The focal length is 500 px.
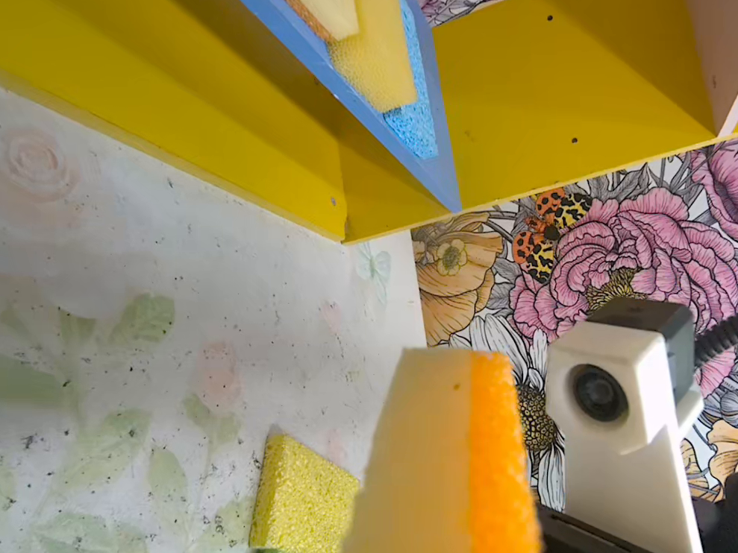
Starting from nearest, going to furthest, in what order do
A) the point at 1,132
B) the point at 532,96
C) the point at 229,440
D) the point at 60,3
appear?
the point at 1,132
the point at 60,3
the point at 229,440
the point at 532,96

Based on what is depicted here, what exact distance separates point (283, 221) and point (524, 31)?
31.0 cm

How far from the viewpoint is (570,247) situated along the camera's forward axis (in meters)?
0.787

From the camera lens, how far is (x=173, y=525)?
311 mm

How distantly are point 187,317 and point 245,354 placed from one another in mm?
57

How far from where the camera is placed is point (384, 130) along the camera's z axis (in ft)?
1.188

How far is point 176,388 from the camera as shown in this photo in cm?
33.9

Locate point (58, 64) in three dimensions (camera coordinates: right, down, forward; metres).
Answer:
(-0.157, -0.102, 0.312)

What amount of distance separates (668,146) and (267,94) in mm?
375

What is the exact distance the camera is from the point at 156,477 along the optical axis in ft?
1.016

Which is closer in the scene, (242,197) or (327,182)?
(242,197)

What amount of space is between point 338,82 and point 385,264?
0.398 metres

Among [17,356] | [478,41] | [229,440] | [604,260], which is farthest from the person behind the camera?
[604,260]

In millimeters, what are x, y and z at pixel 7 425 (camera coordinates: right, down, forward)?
(-155, 63, 254)

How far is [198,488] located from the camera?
1.094 feet

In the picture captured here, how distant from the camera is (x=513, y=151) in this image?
0.515 metres

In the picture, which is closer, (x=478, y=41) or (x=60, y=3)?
(x=60, y=3)

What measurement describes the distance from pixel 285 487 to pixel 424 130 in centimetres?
27.3

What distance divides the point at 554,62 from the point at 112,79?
388 millimetres

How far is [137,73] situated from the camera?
360 mm

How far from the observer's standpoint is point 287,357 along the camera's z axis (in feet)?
1.469

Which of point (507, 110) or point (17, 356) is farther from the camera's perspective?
point (507, 110)

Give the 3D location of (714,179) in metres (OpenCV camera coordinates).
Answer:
(0.533, -0.144, 0.703)
